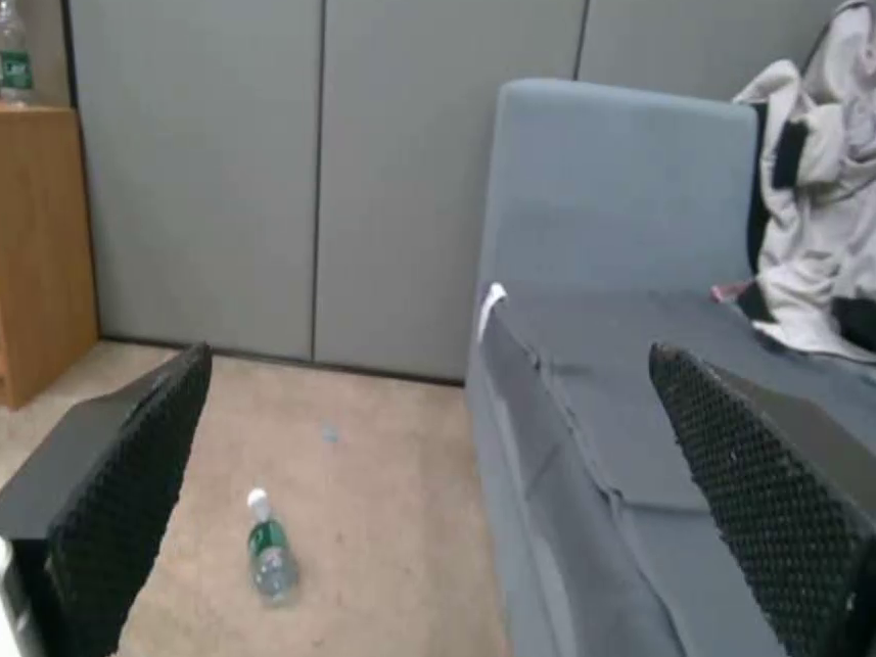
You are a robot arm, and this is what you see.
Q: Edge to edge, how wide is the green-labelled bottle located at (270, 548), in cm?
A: 6 cm
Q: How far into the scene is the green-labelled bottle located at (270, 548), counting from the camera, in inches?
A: 29 in
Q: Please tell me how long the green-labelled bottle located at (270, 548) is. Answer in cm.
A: 18 cm
